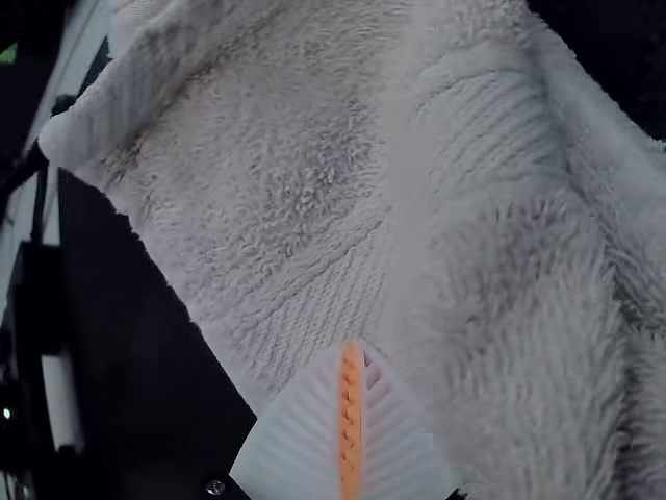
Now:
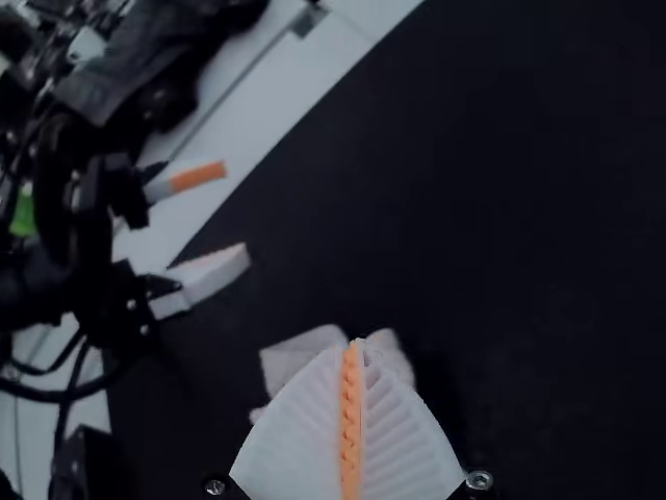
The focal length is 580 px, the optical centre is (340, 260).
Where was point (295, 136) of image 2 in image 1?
out of view
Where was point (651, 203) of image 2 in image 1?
out of view
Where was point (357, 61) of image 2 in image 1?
out of view
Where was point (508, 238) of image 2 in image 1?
out of view
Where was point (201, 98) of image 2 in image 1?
out of view
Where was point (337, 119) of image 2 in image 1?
out of view
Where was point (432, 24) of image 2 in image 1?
out of view
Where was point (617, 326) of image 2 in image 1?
out of view
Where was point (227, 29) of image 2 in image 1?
out of view
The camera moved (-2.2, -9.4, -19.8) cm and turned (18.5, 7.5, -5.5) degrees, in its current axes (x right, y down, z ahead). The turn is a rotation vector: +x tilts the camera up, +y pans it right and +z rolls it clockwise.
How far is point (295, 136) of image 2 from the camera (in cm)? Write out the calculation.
In image 1: out of view, so can't triangulate
Estimated depth ≈ 52.4 cm
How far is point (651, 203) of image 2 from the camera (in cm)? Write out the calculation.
In image 1: out of view, so can't triangulate
Estimated depth ≈ 27.5 cm
